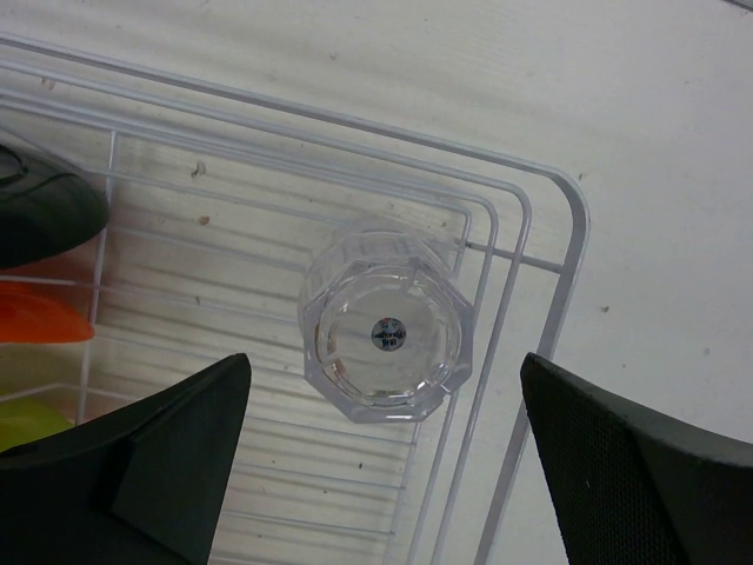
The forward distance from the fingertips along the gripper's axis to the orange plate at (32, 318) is 0.03 m.
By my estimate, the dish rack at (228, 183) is 0.26 m from the camera.
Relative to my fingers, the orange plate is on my left.
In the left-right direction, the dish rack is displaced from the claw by 0.09 m to the left.
